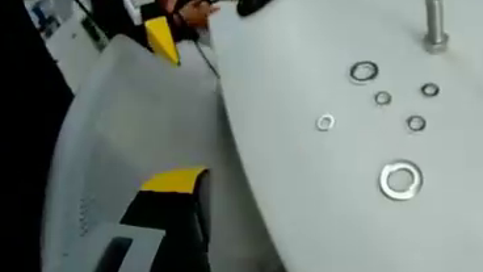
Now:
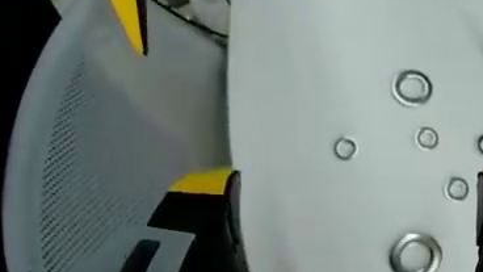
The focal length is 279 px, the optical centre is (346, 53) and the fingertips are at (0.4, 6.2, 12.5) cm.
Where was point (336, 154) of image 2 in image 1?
[318, 129]
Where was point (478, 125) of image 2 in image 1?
[419, 80]
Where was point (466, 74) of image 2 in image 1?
[401, 51]
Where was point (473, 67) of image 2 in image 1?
[405, 45]
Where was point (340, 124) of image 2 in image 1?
[316, 109]
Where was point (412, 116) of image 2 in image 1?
[367, 88]
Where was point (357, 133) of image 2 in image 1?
[330, 111]
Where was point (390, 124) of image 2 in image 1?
[352, 98]
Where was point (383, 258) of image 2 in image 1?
[373, 187]
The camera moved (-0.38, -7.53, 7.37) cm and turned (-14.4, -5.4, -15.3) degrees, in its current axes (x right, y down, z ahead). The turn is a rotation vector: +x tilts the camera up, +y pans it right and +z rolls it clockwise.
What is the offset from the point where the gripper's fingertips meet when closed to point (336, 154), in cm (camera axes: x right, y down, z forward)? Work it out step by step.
Same point in image 1: (318, 129)
Lens distortion: small
Corrected for the turn = (318, 129) rotated by (14.4, 5.4, 15.3) degrees = (336, 51)
Disparity in y = 51 − 154 = -103 px
Pixels from centre = 51 − 53 = -2 px
Depth = (focal length × move down − pixels from centre × move ahead) ÷ disparity = (279 × (-7.53) − (-2) × 7.37) ÷ (-103) = (-2100.87 − (-14.74)) ÷ (-103) = -2086.13 ÷ (-103) = 20.3 cm
Right of the camera ≈ -0.7 cm
Down from the camera ≈ 7.7 cm
From the fingertips = (right, down, depth) − fingertips = (-0.7, 7.7, 20.3) − (0.4, 6.2, 12.5) = (-1.1, 1.5, 7.8) cm
Between the fingers? no
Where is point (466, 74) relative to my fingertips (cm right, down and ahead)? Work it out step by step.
Same point in image 1: (401, 51)
Lens distortion: small
Corrected for the turn = (401, 51) rotated by (14.4, 5.4, 15.3) degrees = (439, -2)
Disparity in y = -2 − 74 = -76 px
Pixels from centre = -2 − 53 = -55 px
Depth = (focal length × move down − pixels from centre × move ahead) ÷ disparity = (279 × (-7.53) − (-55) × 7.37) ÷ (-76) = (-2100.87 − (-405.35)) ÷ (-76) = -1695.52 ÷ (-76) = 22.3 cm
Right of the camera ≈ 10.4 cm
Down from the camera ≈ 1.8 cm
From the fingertips = (right, down, depth) − fingertips = (10.4, 1.8, 22.3) − (0.4, 6.2, 12.5) = (10.0, -4.4, 9.8) cm
Between the fingers? no
